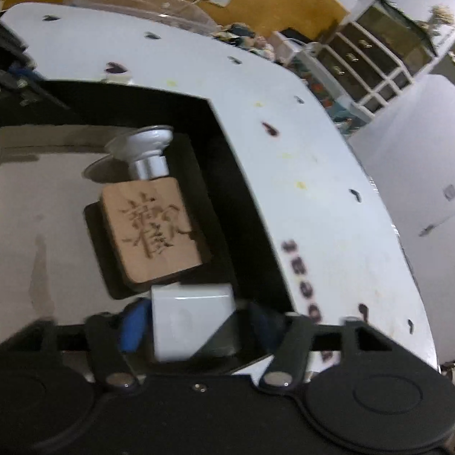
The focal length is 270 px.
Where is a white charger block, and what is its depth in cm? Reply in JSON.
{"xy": [188, 313], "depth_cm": 13.7}
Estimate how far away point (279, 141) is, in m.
0.368
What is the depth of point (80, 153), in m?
0.205
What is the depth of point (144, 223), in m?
0.181
